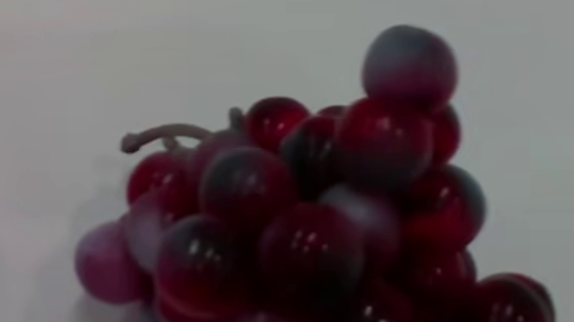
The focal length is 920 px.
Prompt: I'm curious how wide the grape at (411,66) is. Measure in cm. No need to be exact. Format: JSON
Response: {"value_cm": 2}

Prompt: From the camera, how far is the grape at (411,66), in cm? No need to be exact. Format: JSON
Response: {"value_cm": 18}

